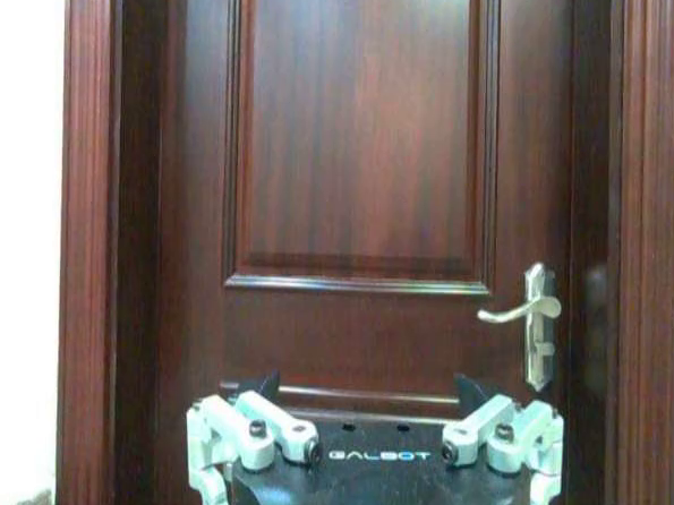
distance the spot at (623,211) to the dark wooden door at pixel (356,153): 36.9 cm.
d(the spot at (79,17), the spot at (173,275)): 30.5 cm.
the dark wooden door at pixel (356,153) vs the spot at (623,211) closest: The spot at (623,211).
